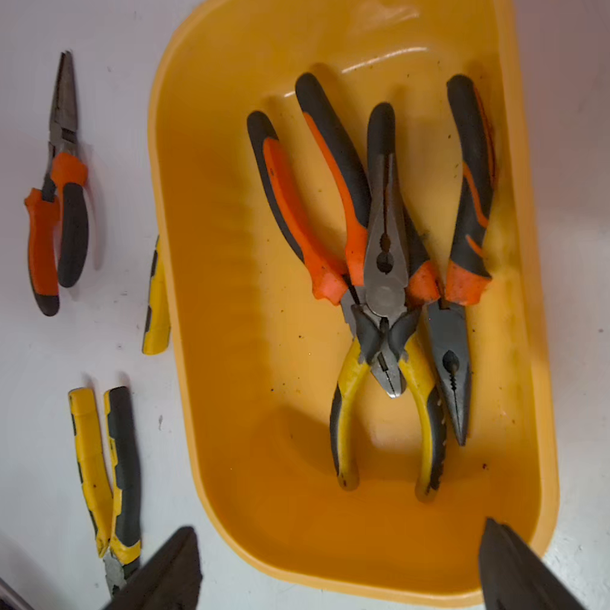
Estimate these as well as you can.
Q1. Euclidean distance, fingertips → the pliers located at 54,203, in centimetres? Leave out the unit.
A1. 36.2

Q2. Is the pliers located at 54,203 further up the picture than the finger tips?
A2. yes

